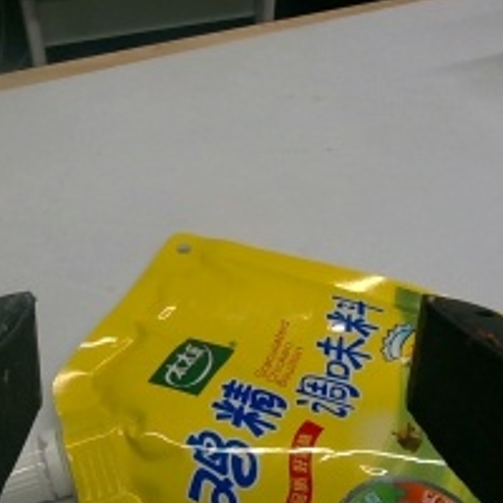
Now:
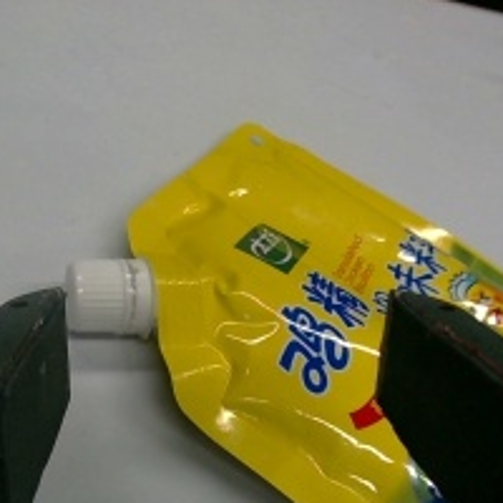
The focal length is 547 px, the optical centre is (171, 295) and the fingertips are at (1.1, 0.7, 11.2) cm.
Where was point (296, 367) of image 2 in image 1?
[204, 495]
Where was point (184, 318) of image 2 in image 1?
[99, 472]
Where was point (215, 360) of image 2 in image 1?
out of view
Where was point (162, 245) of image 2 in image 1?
[86, 397]
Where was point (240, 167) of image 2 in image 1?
[167, 284]
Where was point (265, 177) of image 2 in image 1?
[191, 286]
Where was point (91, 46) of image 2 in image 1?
[30, 210]
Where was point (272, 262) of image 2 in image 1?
[185, 386]
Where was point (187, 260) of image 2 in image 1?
[105, 408]
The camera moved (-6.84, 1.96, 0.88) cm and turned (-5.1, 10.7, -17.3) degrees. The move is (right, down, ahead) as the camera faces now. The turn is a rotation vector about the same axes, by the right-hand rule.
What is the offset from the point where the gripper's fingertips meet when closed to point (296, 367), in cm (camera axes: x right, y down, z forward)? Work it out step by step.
Match in image 1: (204, 495)
Lens distortion: small
Corrected for the turn = (204, 495) rotated by (5.1, -10.7, 17.3) degrees = (50, 430)
Parallax in x = 50 - 296 = -246 px
Pixels from centre = 50 - 171 = -121 px
Depth = (focal length * move right - pixels from centre * move ahead) / parallax = (547 * (-6.84) - (-121) * 0.88) / (-246) = (-3741.48 - (-106.48)) / (-246) = -3635 / (-246) = 14.8 cm
Right of the camera = (x - centre x) * depth / focal length = (296 - 171) * 14.8 / 547 = 3.4 cm
Down from the camera = (y - centre y) * depth / focal length = (367 - 295) * 14.8 / 547 = 1.9 cm
Offset = (right, down, depth) - fingertips = (3.4, 1.9, 14.8) - (1.1, 0.7, 11.2) = (2.3, 1.2, 3.6) cm
Between the fingers? no
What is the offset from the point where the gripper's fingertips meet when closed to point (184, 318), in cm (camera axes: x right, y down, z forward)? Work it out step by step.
Match in image 1: (99, 472)
Lens distortion: small
Corrected for the turn = (99, 472) rotated by (5.1, -10.7, 17.3) degrees = (-49, 382)
Parallax in x = -49 - 184 = -233 px
Pixels from centre = -49 - 171 = -220 px
Depth = (focal length * move right - pixels from centre * move ahead) / parallax = (547 * (-6.84) - (-220) * 0.88) / (-233) = (-3741.48 - (-193.6)) / (-233) = -3547.88 / (-233) = 15.2 cm
Right of the camera = (x - centre x) * depth / focal length = (184 - 171) * 15.2 / 547 = 0.4 cm
Down from the camera = (y - centre y) * depth / focal length = (318 - 295) * 15.2 / 547 = 0.6 cm
Offset = (right, down, depth) - fingertips = (0.4, 0.6, 15.2) - (1.1, 0.7, 11.2) = (-0.7, -0.1, 4.0) cm
Between the fingers? no
